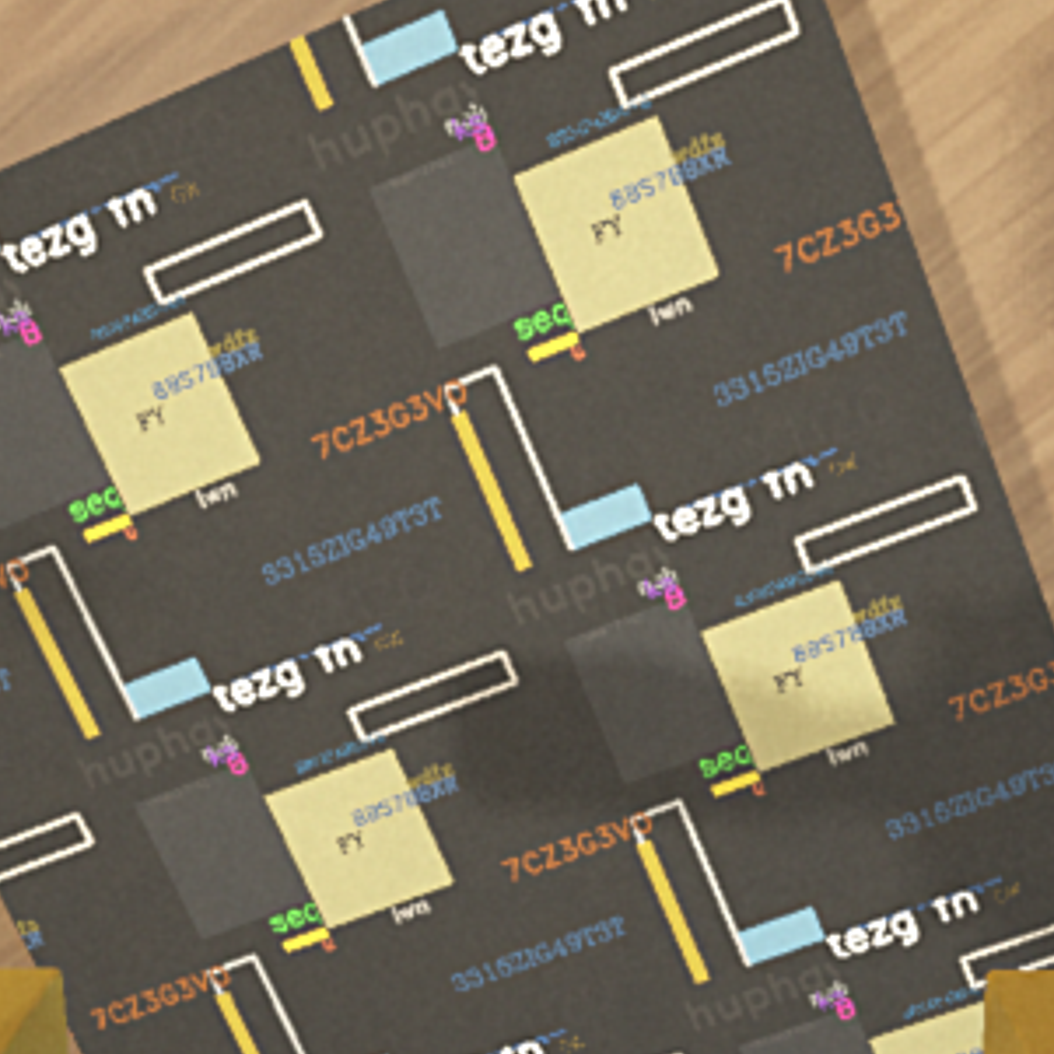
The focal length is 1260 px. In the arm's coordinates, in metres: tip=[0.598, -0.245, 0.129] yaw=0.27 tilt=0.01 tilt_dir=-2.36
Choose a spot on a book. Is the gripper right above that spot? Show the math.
Book: pixel (495, 670)
Going straight down, the gripper lands at: (561, 627)
Gap right in the image ≈ -0.009 m
Gap up in the image ≈ -0.006 m
Image right, in the arm's axes = (cos(yaw), sin(yaw)) = (cos(0.27), sin(0.27)) = (0.964, 0.267)
Image up, in the arm's axes = (-sin(yaw), cos(yaw)) = (-0.267, 0.964)
Move = gap right × image right + gap up × image up = -0.009 × (0.964, 0.267) + (-0.006) × (-0.267, 0.964) = (-0.007, -0.008) m
Goal = tip + move = (0.598, -0.245) + (-0.007, -0.008) = (0.591, -0.253) m
Distance to move = √((-0.007)² + (-0.008)²) = 0.011 m
Lined up (within 0.02 m)? 0.011 < 0.02, so yes
